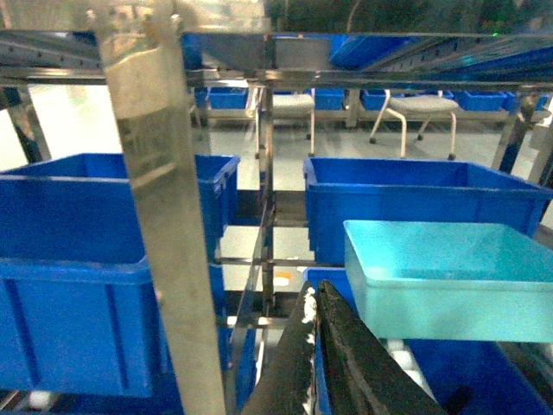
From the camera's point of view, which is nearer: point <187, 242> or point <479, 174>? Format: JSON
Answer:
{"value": "point <187, 242>"}
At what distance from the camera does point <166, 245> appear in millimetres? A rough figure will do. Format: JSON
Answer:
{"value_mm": 206}
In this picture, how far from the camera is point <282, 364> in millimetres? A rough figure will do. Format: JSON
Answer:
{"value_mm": 68}
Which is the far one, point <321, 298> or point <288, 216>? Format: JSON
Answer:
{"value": "point <288, 216>"}
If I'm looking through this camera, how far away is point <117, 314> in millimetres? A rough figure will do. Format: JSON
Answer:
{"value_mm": 351}
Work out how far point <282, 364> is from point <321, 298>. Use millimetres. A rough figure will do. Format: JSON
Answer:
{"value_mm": 34}
